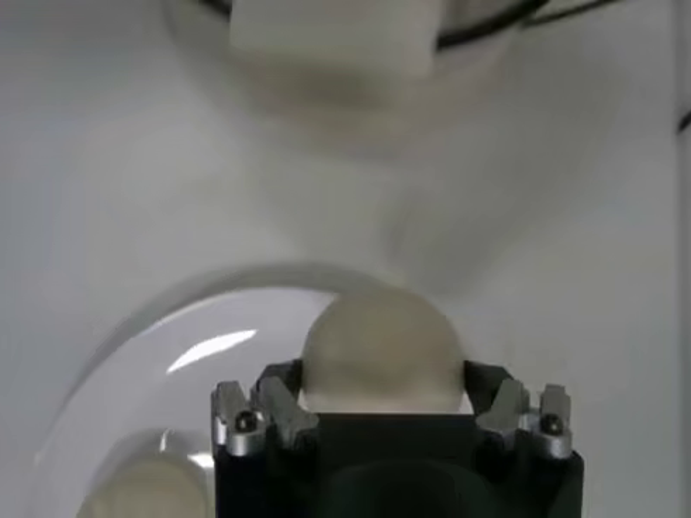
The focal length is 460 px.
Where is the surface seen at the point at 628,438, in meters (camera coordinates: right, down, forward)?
(0.237, 0.150, 0.374)

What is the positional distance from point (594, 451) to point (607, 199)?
22.3 centimetres

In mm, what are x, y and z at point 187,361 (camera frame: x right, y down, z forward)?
(-118, 76, 347)

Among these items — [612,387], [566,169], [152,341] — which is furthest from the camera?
[566,169]

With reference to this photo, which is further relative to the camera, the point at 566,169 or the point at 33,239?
the point at 566,169

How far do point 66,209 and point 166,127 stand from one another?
10.5 cm

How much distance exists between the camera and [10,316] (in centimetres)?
35.7

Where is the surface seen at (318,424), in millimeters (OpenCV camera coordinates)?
(-9, 56, 156)

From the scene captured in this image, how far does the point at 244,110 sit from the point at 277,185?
7.6 centimetres

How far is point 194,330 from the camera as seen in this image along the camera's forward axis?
0.349 m

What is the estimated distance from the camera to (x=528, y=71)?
1.457ft

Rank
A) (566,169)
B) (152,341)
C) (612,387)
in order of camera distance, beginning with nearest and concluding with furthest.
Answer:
1. (152,341)
2. (612,387)
3. (566,169)

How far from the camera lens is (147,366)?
0.341 m

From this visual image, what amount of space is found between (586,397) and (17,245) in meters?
0.479

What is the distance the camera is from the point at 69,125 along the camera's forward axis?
0.395 m

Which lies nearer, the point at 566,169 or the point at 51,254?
the point at 51,254

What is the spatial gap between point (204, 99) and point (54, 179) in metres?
0.140

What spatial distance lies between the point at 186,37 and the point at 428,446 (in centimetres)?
41.4

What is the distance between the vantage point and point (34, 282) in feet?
1.193

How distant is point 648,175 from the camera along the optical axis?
0.423 meters

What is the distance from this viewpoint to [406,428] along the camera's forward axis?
15.7 centimetres

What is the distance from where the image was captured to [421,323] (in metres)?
0.228
